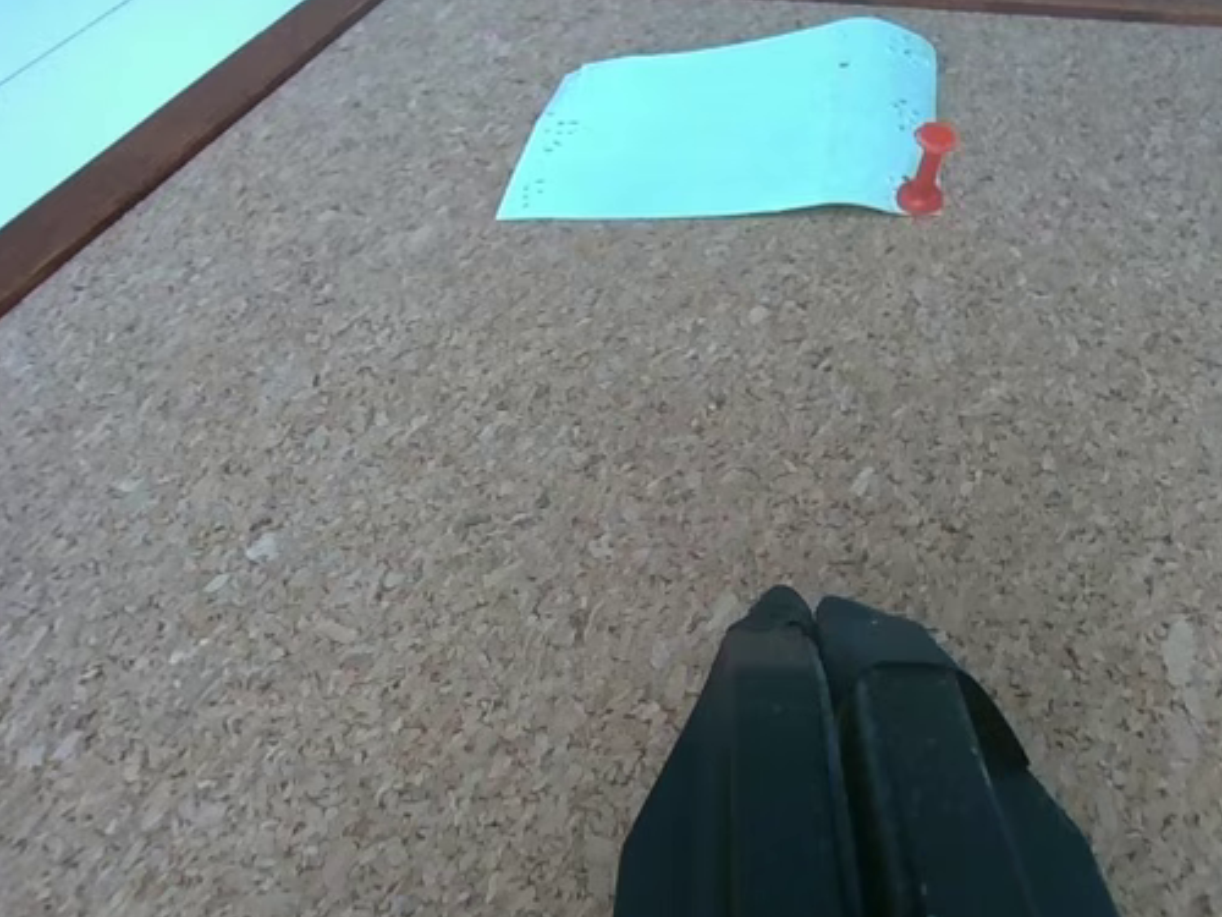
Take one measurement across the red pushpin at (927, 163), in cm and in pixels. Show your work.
True span ≈ 1.4 cm
Edge pixels: (917, 212), (937, 122)
Span in the image = √((937 − 917)² + (212 − 122)²) = 92 px
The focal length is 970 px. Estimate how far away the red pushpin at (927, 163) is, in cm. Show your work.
Depth = focal length × true span ÷ span in the image = 970 × 1.4 ÷ 92 = 14.8 cm
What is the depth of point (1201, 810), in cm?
9.1
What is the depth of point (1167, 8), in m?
0.184
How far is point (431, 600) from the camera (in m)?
0.115
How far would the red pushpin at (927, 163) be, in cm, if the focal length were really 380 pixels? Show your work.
Depth = focal length × true span ÷ span in the image = 380 × 1.4 ÷ 92 = 5.8 cm
